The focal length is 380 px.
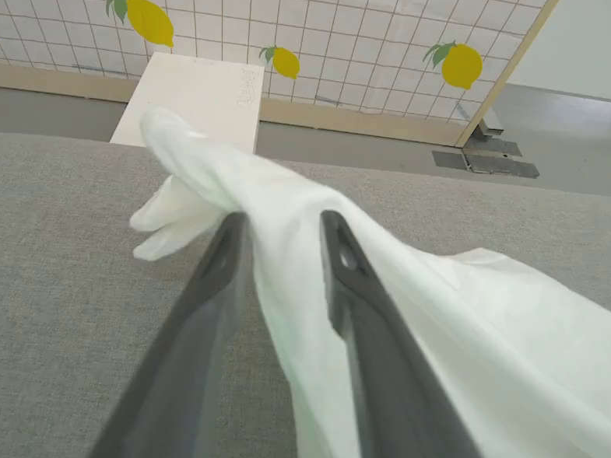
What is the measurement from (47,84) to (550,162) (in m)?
1.156

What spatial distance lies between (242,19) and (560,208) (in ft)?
1.872

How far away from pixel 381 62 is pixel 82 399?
2.357 feet

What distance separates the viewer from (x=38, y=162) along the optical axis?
0.249 m

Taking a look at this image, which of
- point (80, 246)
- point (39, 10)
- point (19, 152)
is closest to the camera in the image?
point (80, 246)

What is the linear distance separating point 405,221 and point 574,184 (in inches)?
32.08

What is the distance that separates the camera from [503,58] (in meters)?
0.709

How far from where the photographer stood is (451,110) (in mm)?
808

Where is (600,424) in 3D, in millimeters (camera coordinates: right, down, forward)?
(134, 89, 187)

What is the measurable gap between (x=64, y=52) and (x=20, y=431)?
76.8 centimetres

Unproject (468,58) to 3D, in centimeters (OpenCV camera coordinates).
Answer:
(30.3, -32.0, 71.0)

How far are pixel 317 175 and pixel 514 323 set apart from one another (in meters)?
0.161

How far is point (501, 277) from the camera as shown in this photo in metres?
0.235

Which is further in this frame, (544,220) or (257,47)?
(257,47)

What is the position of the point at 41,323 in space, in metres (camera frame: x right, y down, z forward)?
(-0.134, 0.049, 0.184)

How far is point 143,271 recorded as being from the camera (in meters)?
0.210

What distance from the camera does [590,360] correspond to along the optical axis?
0.219 m

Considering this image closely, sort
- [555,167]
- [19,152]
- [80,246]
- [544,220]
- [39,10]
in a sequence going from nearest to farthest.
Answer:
[80,246] → [19,152] → [544,220] → [39,10] → [555,167]

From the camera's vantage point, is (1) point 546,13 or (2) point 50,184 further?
(1) point 546,13

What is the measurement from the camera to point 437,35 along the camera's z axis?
0.670 meters

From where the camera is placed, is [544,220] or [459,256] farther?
[544,220]

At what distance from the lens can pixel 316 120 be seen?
0.825 m

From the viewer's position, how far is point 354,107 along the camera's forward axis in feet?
2.629
